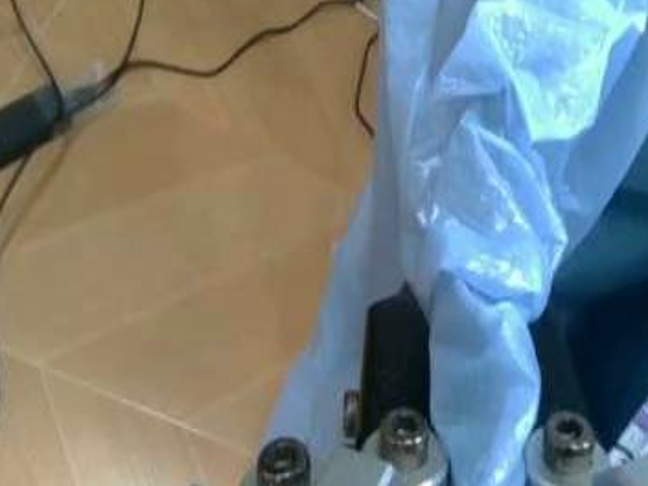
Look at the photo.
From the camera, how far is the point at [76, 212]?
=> Approx. 36.8 inches
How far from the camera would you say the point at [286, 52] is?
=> Approx. 45.6 inches
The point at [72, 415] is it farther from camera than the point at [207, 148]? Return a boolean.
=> False
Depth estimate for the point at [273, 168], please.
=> Approx. 41.3 inches
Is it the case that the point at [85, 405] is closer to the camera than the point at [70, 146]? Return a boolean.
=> True
